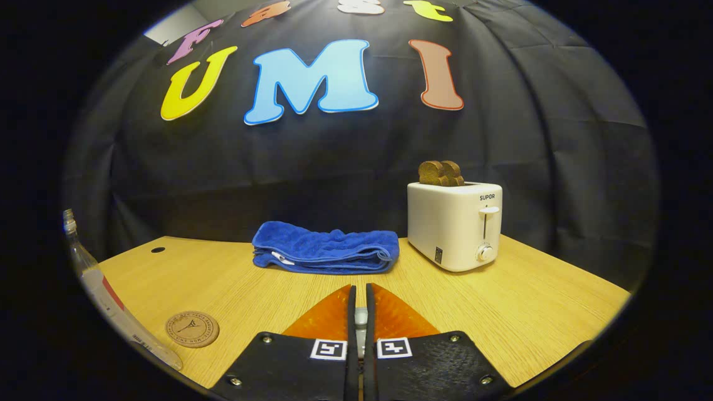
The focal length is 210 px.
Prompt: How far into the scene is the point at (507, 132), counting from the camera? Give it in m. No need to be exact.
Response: 0.46 metres

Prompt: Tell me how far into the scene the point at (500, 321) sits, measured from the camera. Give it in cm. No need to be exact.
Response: 15 centimetres

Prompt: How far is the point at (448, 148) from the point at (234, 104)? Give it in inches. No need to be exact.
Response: 24 inches

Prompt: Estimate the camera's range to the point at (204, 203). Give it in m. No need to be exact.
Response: 0.46 metres

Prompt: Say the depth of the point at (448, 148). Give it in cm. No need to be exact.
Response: 51 centimetres

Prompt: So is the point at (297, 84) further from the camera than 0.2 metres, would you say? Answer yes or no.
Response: Yes

